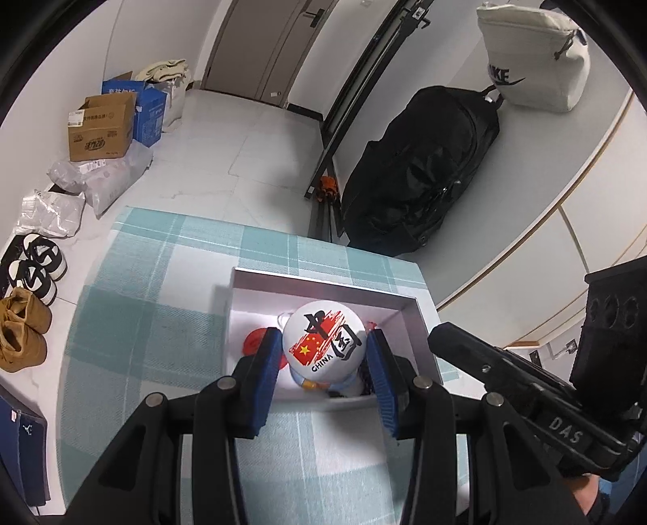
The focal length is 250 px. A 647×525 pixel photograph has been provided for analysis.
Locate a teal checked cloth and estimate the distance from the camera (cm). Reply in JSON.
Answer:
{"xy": [162, 283], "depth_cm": 20.2}

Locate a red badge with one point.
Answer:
(255, 343)

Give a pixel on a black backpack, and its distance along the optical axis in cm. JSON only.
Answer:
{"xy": [421, 178], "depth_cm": 42.0}

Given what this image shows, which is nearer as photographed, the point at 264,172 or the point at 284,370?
the point at 284,370

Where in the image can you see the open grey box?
[324,279]

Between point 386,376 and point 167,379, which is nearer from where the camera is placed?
point 386,376

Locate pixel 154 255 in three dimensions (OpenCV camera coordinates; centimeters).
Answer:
(-17.3, -2.0, 21.3)

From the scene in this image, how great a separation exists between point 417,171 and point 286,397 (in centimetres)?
42.7

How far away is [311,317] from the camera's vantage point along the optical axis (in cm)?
12.4

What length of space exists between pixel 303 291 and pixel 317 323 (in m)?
0.09

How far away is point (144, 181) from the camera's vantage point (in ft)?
2.56

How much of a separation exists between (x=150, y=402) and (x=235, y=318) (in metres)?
0.16

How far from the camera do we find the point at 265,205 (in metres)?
1.00

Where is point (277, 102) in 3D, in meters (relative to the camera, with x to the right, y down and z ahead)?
(-0.427, -1.627, 1.902)

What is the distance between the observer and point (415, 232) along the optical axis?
1.597ft

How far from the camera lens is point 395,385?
0.08 m

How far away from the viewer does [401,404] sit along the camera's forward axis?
6.9 centimetres

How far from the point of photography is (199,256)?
240 mm

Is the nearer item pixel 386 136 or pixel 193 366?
pixel 193 366

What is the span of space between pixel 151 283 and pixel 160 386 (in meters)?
0.10

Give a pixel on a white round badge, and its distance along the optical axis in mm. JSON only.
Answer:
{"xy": [324, 345], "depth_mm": 117}

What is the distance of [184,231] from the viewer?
24.8 cm
